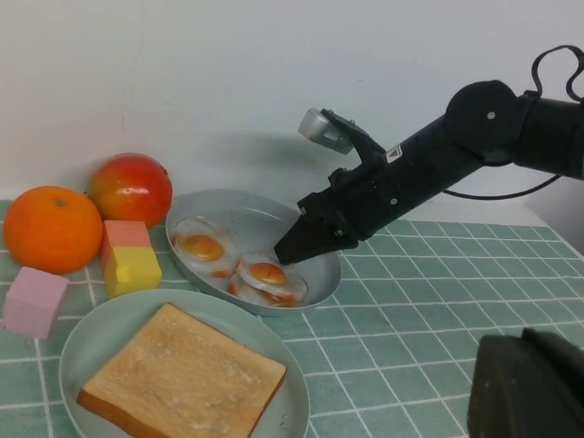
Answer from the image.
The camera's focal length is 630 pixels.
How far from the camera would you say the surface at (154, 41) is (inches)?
Looks like 22.2 inches.
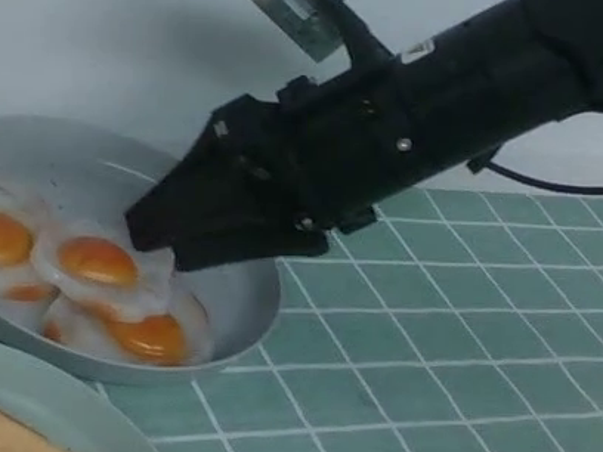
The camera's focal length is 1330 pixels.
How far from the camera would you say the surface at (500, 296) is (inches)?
Looks like 33.7 inches.
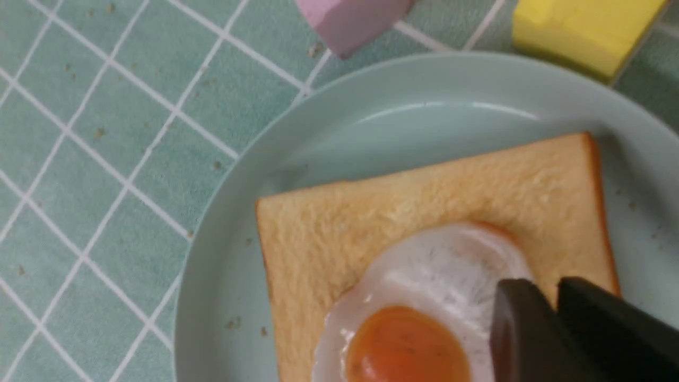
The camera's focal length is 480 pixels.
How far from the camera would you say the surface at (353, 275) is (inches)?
Looks like 6.5 inches.
